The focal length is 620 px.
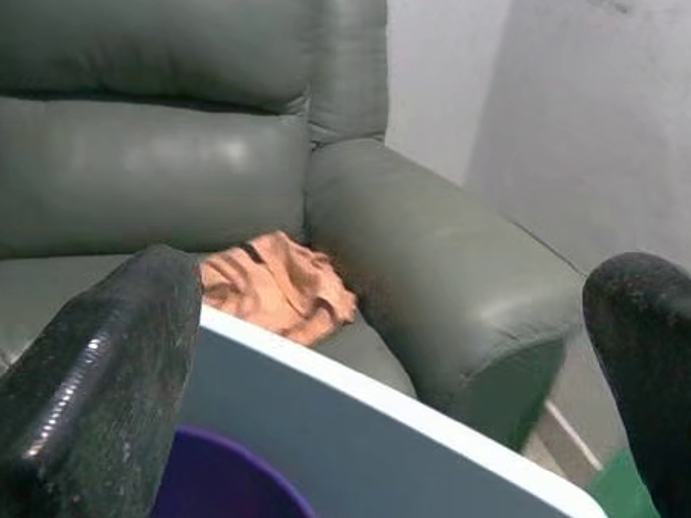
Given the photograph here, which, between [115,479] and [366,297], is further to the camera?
[366,297]

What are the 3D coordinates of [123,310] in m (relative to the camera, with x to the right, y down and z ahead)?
(-0.027, 0.006, 0.075)

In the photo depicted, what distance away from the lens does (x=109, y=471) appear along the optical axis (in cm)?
6.7

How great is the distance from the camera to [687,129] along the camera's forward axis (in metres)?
0.986

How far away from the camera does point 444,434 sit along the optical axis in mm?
422

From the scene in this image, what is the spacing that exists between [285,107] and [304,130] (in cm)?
5.6

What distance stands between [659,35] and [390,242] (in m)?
0.595

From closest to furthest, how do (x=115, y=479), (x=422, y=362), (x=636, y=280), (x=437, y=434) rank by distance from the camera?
(x=115, y=479) → (x=636, y=280) → (x=437, y=434) → (x=422, y=362)

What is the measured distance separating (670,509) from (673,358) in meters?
0.020

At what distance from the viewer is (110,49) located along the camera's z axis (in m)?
0.941

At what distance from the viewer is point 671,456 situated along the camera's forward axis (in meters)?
0.079

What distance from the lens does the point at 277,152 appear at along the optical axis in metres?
1.069

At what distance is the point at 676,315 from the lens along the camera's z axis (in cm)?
7.7

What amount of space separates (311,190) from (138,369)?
3.371 ft

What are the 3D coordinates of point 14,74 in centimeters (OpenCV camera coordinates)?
(-50.5, -28.2, 93.6)

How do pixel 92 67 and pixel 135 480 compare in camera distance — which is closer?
pixel 135 480

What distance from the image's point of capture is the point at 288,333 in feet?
2.827

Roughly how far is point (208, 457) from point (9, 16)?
0.778 m

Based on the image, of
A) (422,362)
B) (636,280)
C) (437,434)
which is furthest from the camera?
(422,362)

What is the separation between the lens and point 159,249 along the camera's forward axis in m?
0.097

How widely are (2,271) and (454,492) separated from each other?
2.523 feet

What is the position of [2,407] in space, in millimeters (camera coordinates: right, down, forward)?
(-33, 14, 60)

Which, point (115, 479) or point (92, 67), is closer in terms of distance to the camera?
point (115, 479)
